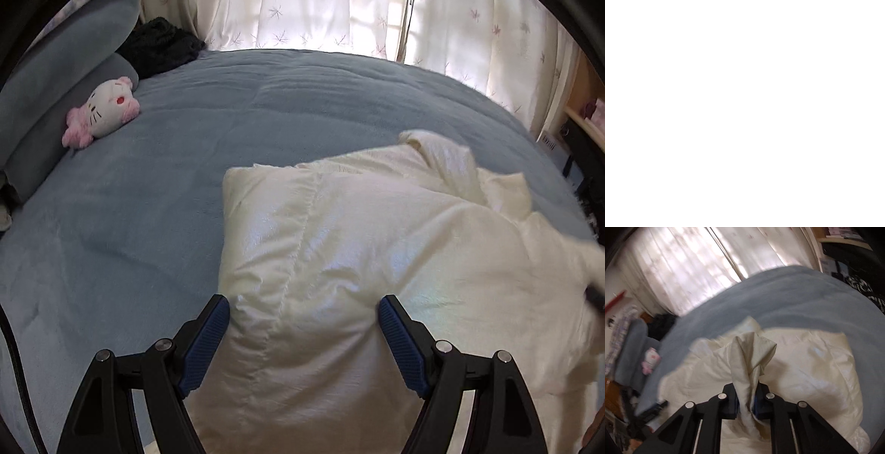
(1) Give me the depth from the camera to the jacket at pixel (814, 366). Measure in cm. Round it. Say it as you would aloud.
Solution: Thirteen centimetres.
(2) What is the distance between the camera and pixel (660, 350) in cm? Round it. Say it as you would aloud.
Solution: Seventy-five centimetres.
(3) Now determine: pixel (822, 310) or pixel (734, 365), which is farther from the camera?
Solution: Pixel (822, 310).
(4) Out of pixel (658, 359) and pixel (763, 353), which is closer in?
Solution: Pixel (763, 353).
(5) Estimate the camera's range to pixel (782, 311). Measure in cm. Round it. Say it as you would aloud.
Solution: Thirty-three centimetres.
